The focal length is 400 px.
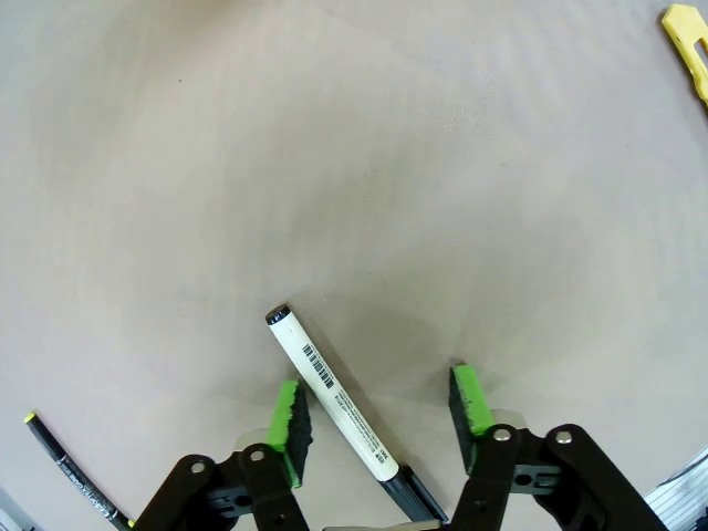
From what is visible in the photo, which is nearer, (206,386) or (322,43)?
(322,43)

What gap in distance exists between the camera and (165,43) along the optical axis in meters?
0.120

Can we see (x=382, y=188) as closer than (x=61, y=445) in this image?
Yes

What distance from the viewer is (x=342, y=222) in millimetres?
136

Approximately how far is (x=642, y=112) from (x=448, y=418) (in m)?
0.147

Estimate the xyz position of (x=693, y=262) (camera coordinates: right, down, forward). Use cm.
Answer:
(14.9, -0.3, 13.0)

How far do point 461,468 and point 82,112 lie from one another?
22.9 centimetres

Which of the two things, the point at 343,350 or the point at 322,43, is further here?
the point at 343,350

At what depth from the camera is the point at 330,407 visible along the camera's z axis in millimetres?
152

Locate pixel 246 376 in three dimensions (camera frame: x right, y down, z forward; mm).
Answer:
(-44, 44, 158)

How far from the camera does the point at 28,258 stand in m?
0.151

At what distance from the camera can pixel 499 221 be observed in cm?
13.2

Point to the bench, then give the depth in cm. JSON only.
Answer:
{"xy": [443, 166], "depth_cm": 12.8}

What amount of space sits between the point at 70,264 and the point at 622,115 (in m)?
0.235

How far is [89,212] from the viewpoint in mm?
142

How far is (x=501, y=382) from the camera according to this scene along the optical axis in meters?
0.151

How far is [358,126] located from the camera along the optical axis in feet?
0.414

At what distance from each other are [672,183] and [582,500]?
0.125m
